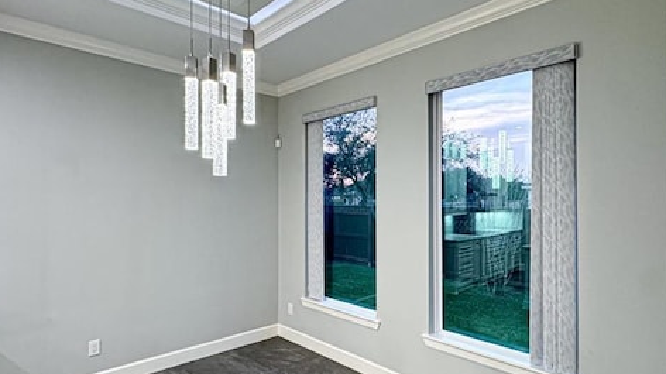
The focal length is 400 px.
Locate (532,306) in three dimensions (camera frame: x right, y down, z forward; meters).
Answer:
(1.21, 0.73, 2.42)

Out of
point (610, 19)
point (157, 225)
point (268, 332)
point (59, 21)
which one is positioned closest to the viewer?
point (610, 19)

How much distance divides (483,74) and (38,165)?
3189mm

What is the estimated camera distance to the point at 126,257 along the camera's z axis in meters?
3.23

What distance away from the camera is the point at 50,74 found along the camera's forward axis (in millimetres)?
2898

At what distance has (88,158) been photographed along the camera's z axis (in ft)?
10.0

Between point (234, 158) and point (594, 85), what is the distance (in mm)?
3021

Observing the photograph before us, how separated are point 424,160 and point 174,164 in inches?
85.7

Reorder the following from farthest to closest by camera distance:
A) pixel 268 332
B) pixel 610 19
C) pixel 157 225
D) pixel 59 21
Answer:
pixel 268 332, pixel 157 225, pixel 59 21, pixel 610 19

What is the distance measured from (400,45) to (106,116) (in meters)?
2.41

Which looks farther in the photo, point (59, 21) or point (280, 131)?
point (280, 131)

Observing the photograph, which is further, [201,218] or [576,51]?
[201,218]

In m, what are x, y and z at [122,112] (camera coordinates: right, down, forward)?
(-1.75, -0.62, 3.25)

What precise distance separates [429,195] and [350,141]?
3.48 feet

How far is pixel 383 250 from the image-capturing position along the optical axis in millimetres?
3318

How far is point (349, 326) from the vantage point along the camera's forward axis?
357 cm

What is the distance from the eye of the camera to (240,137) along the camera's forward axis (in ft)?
13.3

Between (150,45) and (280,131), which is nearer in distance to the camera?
(150,45)

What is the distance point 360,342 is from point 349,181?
1.45 m

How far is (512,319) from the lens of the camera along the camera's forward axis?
2620mm

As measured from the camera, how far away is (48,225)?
286cm

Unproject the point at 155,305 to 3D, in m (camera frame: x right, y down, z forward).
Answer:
(-1.55, 1.03, 3.38)

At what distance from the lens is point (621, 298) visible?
211cm
